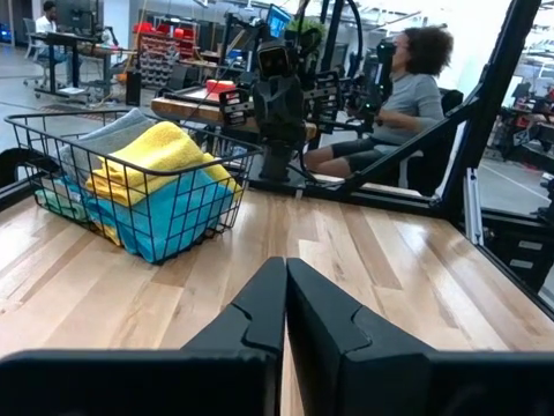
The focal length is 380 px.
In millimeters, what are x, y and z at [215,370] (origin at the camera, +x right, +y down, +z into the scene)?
(-6, 15, 34)

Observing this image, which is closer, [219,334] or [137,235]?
[219,334]

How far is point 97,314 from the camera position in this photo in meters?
0.350

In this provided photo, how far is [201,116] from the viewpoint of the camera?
5.927 ft

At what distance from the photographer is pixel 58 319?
1.095 feet

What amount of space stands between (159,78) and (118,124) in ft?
14.847

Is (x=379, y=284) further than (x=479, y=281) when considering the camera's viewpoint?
No

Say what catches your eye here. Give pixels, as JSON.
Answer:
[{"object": "seated person", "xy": [406, 86]}]

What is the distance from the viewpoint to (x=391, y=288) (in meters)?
0.500

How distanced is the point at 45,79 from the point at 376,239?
5.877m

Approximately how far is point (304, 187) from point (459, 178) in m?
0.312

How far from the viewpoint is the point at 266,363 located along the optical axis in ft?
0.113

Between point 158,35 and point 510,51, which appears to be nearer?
point 510,51

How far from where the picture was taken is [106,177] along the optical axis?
0.432 meters

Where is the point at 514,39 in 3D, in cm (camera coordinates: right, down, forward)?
(41.6, -29.5, 67.7)

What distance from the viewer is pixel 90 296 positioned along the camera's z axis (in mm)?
371

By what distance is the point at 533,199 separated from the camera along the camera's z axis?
4.167m

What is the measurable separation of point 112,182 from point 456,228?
2.129 feet
